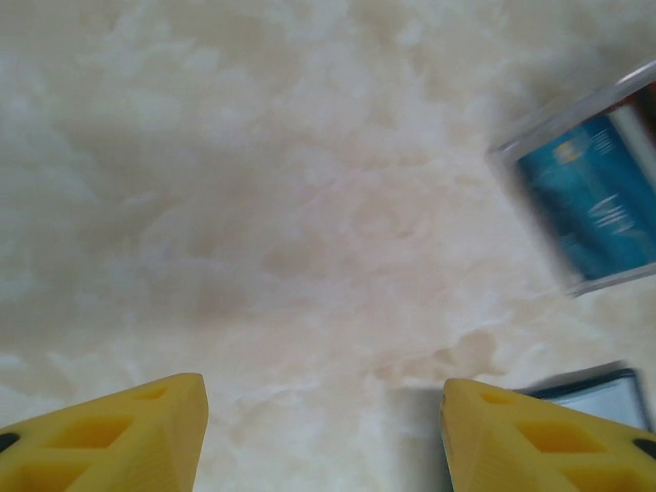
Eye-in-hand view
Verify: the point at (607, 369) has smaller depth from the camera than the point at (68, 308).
no
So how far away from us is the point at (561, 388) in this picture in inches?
9.1in
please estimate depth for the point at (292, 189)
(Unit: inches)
8.5in
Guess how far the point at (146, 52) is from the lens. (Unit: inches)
8.2in
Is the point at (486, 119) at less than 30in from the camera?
yes
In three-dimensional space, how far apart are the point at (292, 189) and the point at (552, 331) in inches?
7.0in
